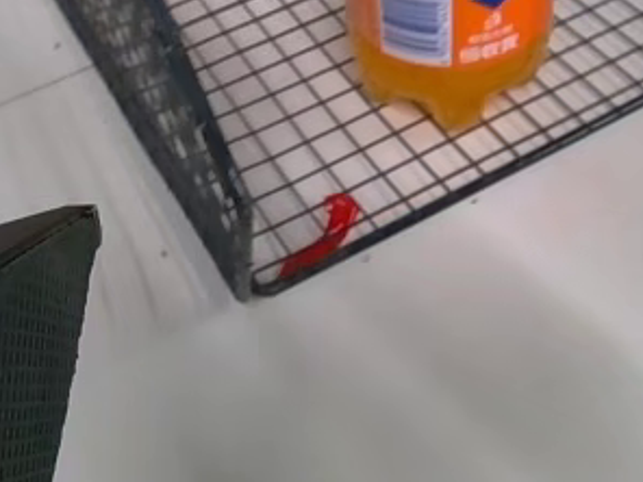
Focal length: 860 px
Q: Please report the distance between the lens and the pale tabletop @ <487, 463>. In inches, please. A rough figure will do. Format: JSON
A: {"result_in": 8}
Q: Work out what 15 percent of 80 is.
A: 12
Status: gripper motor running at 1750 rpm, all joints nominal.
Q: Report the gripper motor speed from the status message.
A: The gripper motor is running at 1750 rpm.
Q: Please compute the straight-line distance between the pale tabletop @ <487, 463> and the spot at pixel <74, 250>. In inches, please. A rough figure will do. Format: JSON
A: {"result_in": 6}
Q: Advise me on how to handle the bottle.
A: Grip it firmly around its sides without squeezing too hard, and keep it upright.
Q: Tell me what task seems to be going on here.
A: Probably placing items in or taking them from a basket.
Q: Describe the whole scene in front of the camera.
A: A dark wire mesh basket sits on a pale, whitish surface. The base of a plastic bottle of orange liquid is visible at the top, and a small, shiny, curved red object lies near the basket's corner. A dark, textured shape, possibly part of the gripper, shows at the left edge.
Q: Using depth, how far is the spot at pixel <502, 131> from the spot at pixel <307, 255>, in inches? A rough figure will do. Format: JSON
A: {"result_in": 3}
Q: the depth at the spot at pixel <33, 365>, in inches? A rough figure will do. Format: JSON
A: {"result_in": 3}
